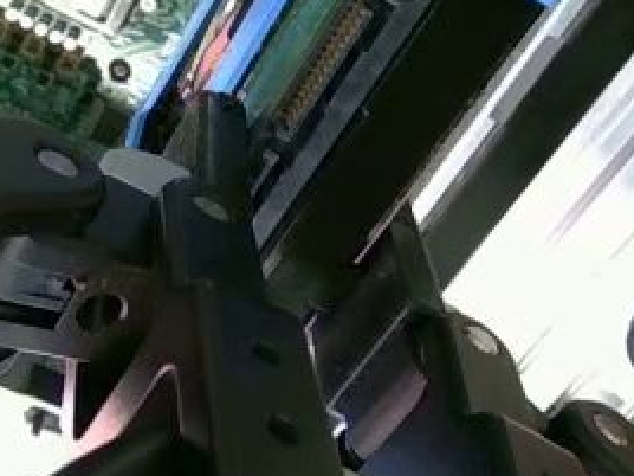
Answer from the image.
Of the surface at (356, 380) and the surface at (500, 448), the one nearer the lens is the surface at (500, 448).
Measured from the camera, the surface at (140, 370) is 4.0 in away.
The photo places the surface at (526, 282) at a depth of 21.7 in.
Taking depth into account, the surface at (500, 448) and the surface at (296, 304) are 2.1 in apart.
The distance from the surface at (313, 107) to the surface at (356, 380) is 1.6 in.
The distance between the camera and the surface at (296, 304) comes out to 5.7 in.
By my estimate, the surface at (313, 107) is 5.5 in from the camera.
